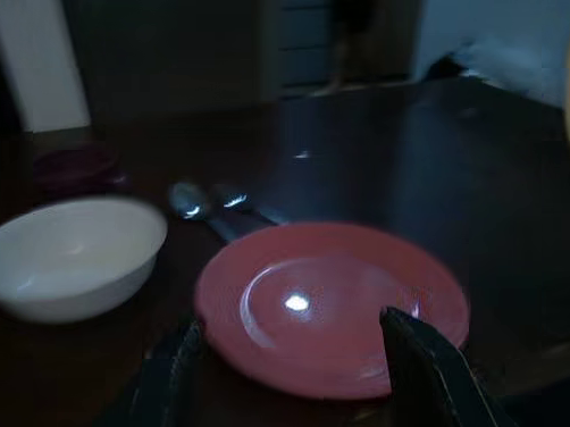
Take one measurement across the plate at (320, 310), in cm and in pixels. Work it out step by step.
Real span ≈ 19.9 cm
Endpoints: (197, 310), (468, 310)
Apparent span = 468 - 197 = 271 px
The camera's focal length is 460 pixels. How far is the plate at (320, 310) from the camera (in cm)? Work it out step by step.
Distance from the camera = focal length * real span / apparent span = 460 * 19.9 / 271 = 33.8 cm
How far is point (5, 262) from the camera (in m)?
0.383
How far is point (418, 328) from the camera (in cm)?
9.4
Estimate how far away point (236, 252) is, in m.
0.401
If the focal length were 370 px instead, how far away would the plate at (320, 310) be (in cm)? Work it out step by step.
Distance from the camera = focal length * real span / apparent span = 370 * 19.9 / 271 = 27.2 cm
